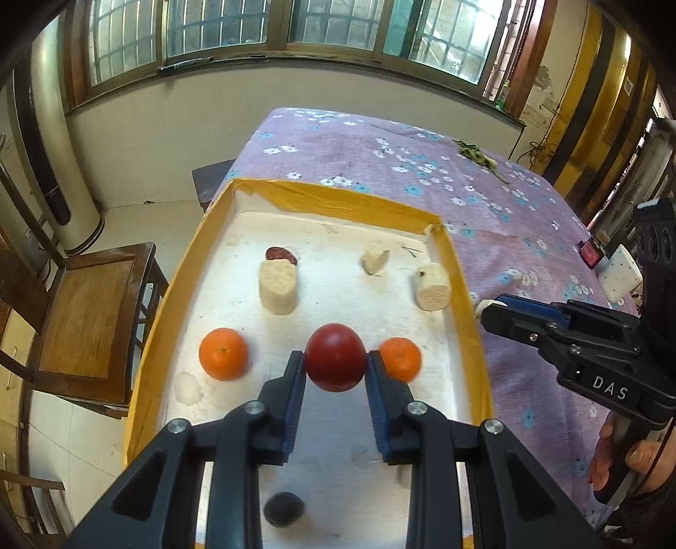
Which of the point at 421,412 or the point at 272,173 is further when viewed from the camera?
the point at 272,173

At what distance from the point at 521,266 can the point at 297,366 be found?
352 mm

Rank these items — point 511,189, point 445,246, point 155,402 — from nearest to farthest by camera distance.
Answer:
1. point 155,402
2. point 445,246
3. point 511,189

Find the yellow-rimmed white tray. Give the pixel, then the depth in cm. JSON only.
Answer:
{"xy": [338, 199], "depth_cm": 25.7}

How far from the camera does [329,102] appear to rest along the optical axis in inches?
39.00

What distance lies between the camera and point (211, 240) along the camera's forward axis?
0.211 meters

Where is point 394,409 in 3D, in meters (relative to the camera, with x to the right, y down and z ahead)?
(0.020, 0.039, 0.078)

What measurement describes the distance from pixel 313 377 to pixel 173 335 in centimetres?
11.5

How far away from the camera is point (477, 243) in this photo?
0.311m

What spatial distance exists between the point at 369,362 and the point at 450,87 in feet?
4.685

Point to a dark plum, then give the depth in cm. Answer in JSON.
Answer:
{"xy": [284, 509], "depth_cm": 10.8}

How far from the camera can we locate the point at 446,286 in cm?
21.0

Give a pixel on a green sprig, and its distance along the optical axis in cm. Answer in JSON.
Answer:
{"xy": [478, 154], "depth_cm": 50.1}

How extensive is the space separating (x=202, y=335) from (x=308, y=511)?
14.7cm

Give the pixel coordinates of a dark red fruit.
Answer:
(281, 254)

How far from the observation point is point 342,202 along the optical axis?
25.9 cm

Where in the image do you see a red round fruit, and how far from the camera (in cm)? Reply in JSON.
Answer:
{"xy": [335, 357], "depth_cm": 10.6}

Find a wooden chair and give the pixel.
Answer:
(85, 317)

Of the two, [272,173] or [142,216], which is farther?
[142,216]

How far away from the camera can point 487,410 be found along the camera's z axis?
0.486 feet

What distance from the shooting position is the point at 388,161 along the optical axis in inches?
15.92

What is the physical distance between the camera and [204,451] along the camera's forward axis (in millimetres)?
62

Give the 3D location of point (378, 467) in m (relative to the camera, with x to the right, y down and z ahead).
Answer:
(0.031, 0.122, 0.147)
